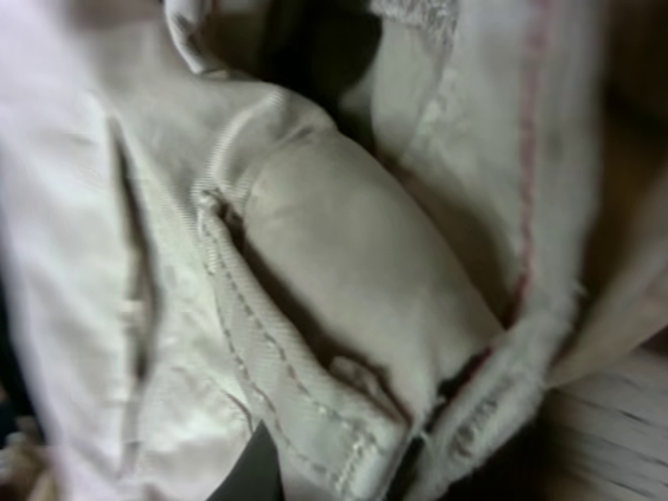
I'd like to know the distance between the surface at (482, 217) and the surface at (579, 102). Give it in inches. 1.1 inches
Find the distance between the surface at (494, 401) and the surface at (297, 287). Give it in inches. 1.8 inches
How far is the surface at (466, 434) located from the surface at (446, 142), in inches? 2.3 inches
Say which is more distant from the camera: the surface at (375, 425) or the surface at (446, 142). the surface at (446, 142)
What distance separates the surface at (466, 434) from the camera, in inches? 3.5 inches
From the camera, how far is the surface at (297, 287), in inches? 3.8 inches
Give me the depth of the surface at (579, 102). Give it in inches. 3.2 inches
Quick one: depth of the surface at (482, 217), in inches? 3.7 inches
